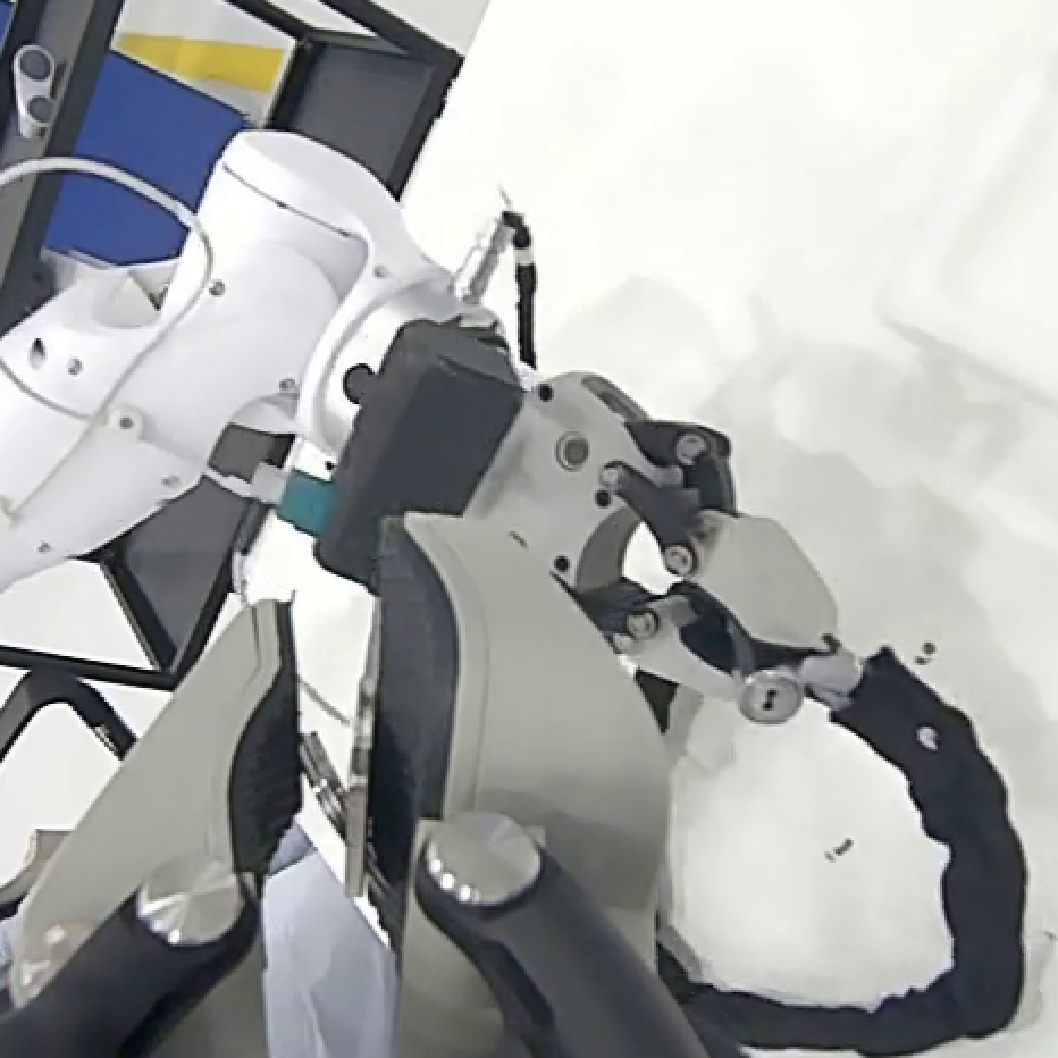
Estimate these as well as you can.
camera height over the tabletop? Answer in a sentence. The camera is at 401 mm.
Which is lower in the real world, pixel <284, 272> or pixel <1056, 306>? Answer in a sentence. Pixel <1056, 306> is lower.
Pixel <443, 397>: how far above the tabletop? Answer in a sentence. It's 238 mm up.
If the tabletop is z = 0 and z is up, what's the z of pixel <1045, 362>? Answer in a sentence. It's 40 mm up.
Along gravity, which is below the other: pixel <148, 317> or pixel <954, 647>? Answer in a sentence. Pixel <954, 647> is lower.
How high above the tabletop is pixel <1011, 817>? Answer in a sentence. Its height is 0 mm.
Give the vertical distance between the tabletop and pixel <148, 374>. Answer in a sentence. Its height is 244 mm.
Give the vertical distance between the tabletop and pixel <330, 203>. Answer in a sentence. Its height is 208 mm.
